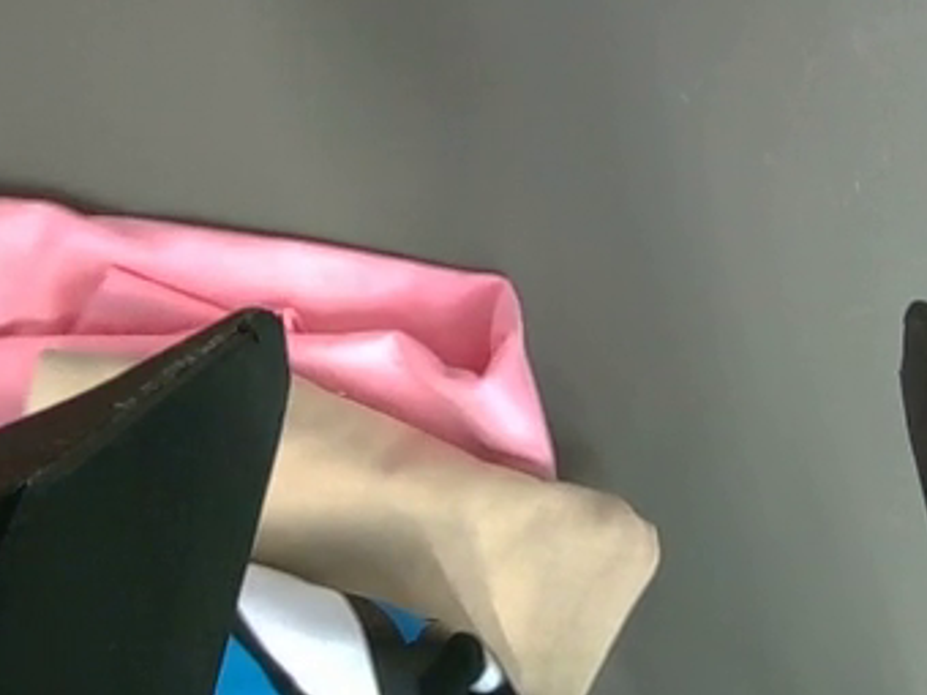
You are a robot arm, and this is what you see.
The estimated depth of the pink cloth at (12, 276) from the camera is 306mm.
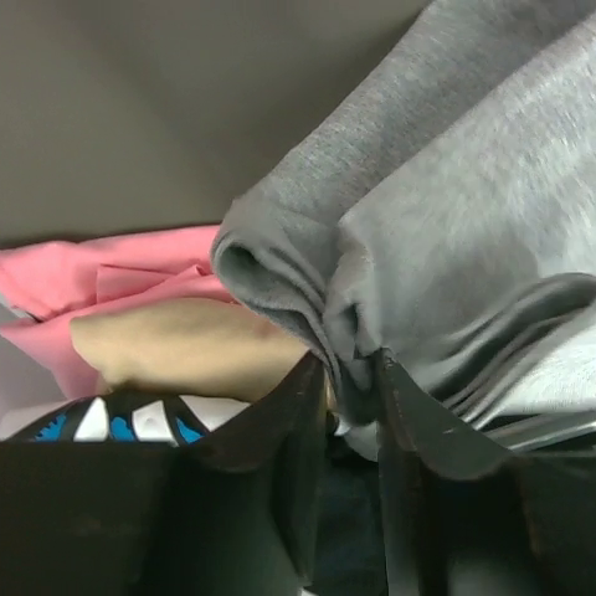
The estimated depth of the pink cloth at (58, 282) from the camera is 264mm.
